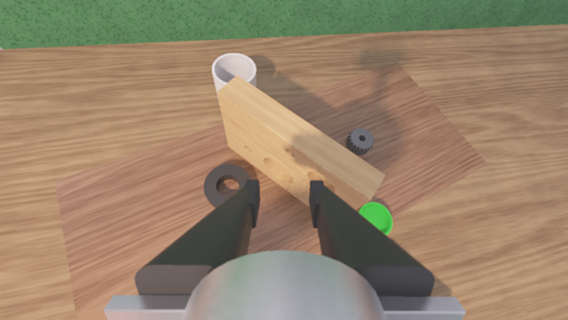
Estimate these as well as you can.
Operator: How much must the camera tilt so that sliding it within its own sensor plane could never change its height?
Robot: About 26 deg
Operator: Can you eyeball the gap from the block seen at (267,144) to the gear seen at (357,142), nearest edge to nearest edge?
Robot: About 8.7 cm
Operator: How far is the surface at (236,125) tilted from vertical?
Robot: About 0 deg
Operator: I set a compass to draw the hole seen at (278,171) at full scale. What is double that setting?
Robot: About 5.1 cm
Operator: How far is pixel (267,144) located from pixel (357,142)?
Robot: About 17.2 cm
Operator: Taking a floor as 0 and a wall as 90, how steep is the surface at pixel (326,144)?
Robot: About 0 deg
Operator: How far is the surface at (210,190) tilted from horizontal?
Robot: About 0 deg
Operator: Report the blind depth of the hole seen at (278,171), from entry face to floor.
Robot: About 1.3 cm
